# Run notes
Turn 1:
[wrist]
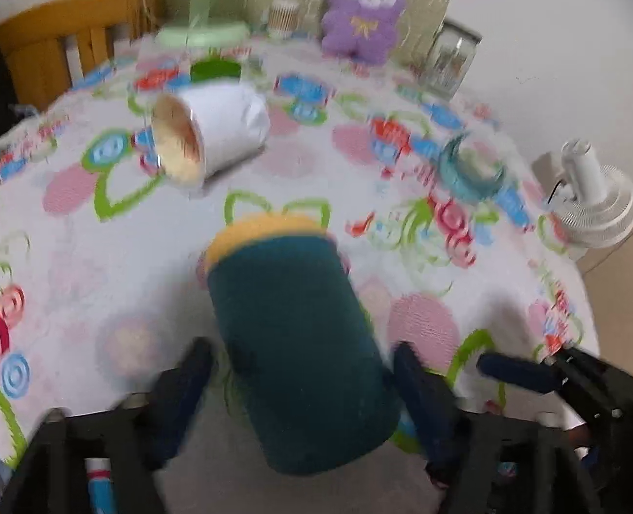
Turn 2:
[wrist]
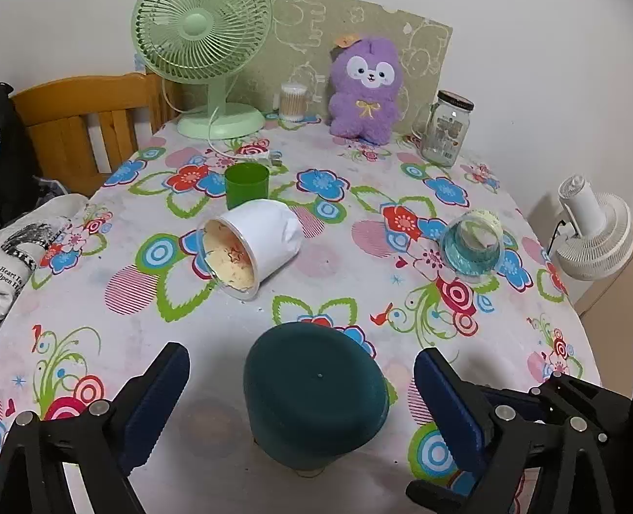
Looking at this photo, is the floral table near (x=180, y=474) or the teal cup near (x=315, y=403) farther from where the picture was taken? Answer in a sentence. That would be the floral table.
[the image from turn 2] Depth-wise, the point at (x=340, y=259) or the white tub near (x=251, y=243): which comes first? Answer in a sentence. The white tub near (x=251, y=243) is nearer the lens.
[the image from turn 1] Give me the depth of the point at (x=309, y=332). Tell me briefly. Estimated at 10.5 cm.
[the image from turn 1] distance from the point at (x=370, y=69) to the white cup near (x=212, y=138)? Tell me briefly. Straight line: 39.8 cm.
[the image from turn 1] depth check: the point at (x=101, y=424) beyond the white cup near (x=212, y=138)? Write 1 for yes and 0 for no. 0
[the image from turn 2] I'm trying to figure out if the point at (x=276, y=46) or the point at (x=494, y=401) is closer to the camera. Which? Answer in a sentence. I'd say the point at (x=494, y=401).
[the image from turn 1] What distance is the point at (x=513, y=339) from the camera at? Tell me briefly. 20.1 cm, roughly.
